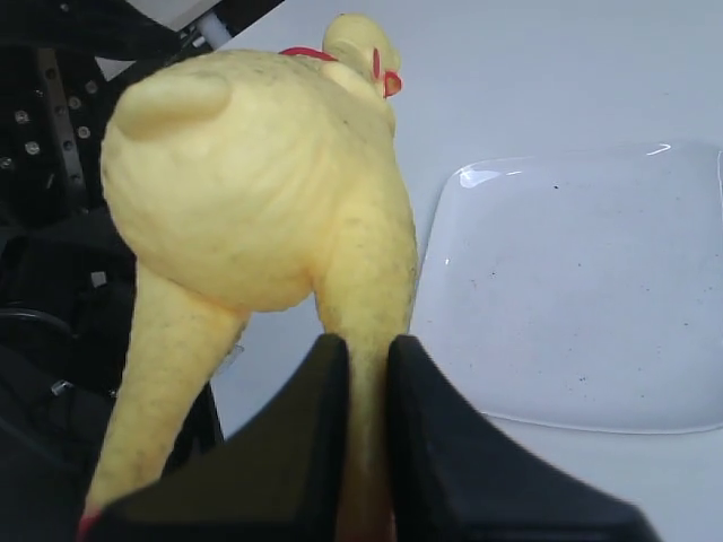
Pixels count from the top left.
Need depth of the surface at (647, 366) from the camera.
385 millimetres.
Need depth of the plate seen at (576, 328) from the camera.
420 millimetres.
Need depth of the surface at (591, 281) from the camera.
435 millimetres.
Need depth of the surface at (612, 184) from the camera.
473 millimetres.
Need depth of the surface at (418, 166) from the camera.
581 millimetres.
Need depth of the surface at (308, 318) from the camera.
535 millimetres.
